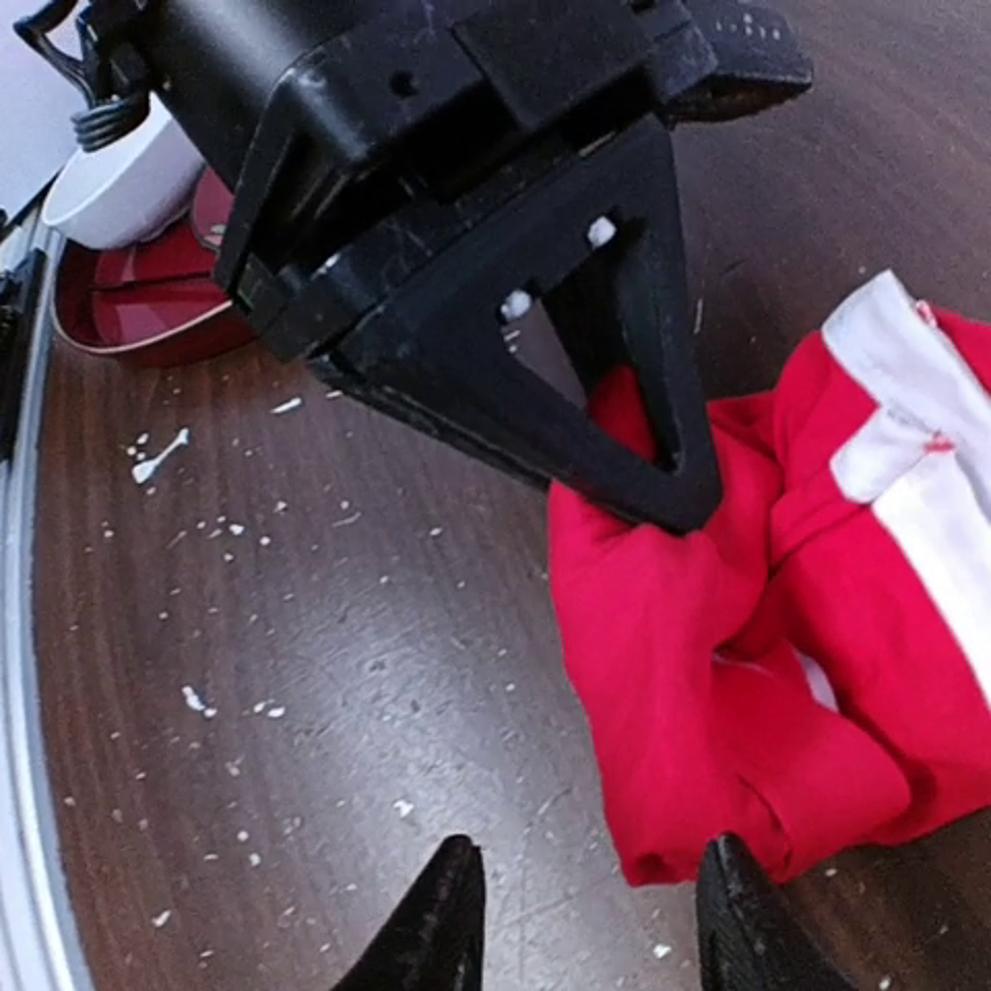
(1) Figure out whether the red fabric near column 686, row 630 lies left or right of the hand.
[A] right [B] left
Solution: [A]
(2) Lateral shift needed to align the end effector with the cloth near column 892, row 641?
[A] right 2.3 inches [B] left 2.3 inches
Solution: [A]
(3) Based on the wrist camera, what up or down move of the end effector aligns it with the red fabric in inches?
Solution: up 0.7 inches
(4) by how far is the cloth above or below the gripper axis in the wrist cam image
Measure in inches.
Solution: up 0.4 inches
